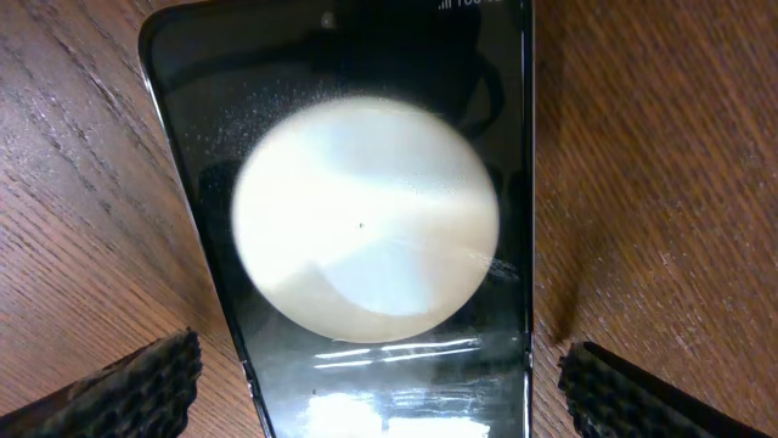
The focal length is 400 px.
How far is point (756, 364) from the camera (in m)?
0.105
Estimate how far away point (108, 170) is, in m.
0.089
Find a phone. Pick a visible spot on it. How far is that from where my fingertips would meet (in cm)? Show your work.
Where the fingertips would meet: at (385, 359), depth: about 9.5 cm
Phone: at (247, 60), depth: about 7.9 cm
Forward = object depth - fingertip depth = 7.9 - 9.5 = -1.6 cm
Right of the fingertips: about -2.8 cm
Down from the fingertips: about -6.6 cm
Distance = sqrt(forward^2 + right^2 + down^2) = sqrt((-1.6)^2 + (-2.8)^2 + (-6.6)^2) = 7.3 cm
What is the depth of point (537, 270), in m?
0.096
